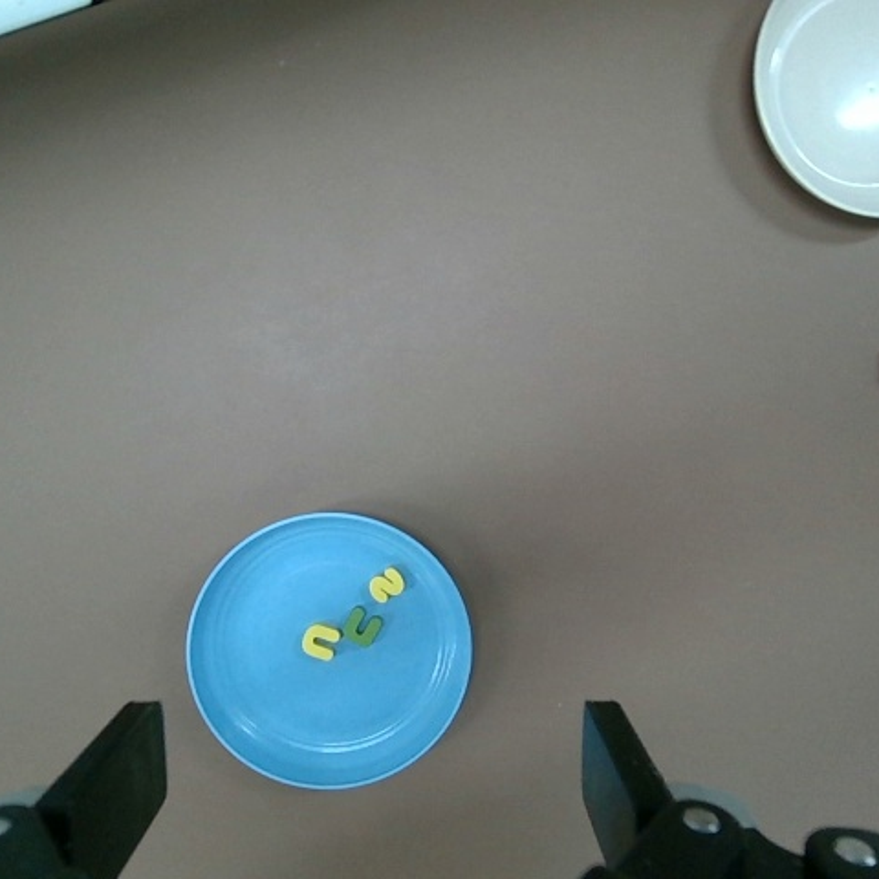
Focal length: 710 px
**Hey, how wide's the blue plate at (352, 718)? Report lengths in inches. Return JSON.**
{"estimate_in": 7.8}

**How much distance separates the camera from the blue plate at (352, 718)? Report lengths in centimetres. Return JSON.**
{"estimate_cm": 51.4}

